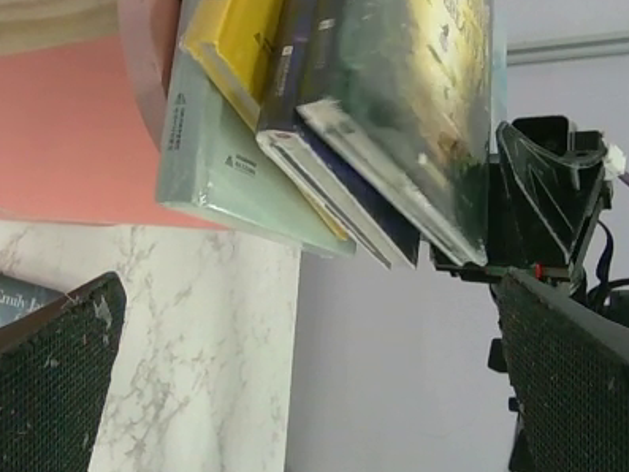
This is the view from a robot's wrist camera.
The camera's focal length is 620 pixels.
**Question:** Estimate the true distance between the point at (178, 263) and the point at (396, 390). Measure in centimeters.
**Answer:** 44.2 centimeters.

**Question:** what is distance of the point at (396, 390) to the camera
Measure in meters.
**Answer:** 1.033 meters.

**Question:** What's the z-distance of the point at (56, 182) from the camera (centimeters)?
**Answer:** 39.0 centimeters.

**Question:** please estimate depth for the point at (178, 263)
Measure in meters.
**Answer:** 0.802 meters.

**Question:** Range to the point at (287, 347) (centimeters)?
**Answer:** 106.1 centimeters.

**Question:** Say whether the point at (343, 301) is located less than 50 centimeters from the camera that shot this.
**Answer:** Nope.

